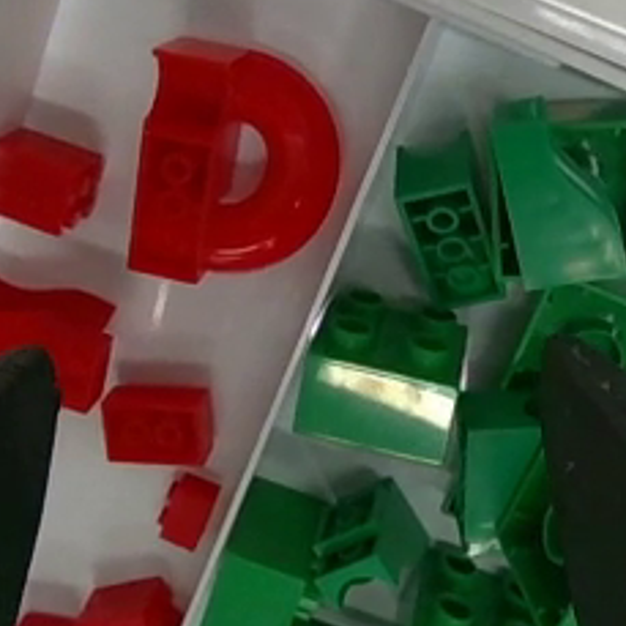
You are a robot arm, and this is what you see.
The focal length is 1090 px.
If someone named the wrong side of the small green lego at (x=378, y=381) for the small red lego at (x=129, y=621) from the camera's view, which side would the error say: left or right?
right

Which of the small green lego at (x=378, y=381) or the small red lego at (x=129, y=621) leaves more empty space between itself and the top of the image?
the small red lego

If someone pokes the left side of the small green lego at (x=378, y=381) from the camera's perspective, does it slide closer or farther with respect to the small red lego at (x=129, y=621)?
farther

If the photo were rotated 90 degrees clockwise, which would be further right: the small green lego at (x=378, y=381) or the small red lego at (x=129, y=621)?
the small green lego

